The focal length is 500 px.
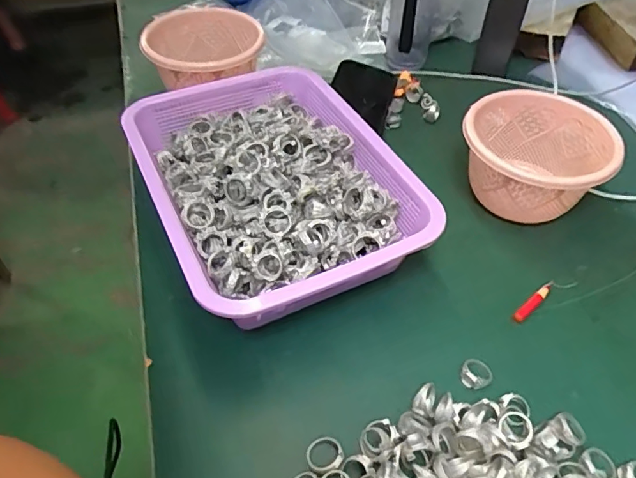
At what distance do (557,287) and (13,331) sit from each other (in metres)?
1.310

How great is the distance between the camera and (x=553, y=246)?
514mm

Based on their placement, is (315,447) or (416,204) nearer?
(315,447)

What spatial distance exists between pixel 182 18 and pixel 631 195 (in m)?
0.593

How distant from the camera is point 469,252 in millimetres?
503

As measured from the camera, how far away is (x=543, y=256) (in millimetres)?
502

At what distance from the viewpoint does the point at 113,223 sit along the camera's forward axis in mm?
1503

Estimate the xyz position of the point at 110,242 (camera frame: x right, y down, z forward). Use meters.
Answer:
(-0.593, 0.010, 1.426)

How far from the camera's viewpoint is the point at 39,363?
123.3 centimetres

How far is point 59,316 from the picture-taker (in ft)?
4.240

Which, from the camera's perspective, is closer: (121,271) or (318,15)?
(318,15)

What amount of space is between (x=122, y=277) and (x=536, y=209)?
3.686 ft

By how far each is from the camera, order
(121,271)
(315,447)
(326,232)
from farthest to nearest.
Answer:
1. (121,271)
2. (326,232)
3. (315,447)

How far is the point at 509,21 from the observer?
2.236ft

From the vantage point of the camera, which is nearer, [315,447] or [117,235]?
[315,447]

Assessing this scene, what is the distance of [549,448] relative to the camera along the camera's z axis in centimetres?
36.4

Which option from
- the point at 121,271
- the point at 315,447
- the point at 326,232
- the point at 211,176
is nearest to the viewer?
the point at 315,447

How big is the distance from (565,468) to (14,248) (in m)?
1.552

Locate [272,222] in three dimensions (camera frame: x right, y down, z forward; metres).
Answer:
(-0.040, -0.014, 0.439)

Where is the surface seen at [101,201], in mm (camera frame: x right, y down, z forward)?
(-704, -121, 1618)

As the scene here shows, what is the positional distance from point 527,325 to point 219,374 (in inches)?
10.79

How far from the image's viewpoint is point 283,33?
797 mm

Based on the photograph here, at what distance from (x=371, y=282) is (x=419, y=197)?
0.303 ft
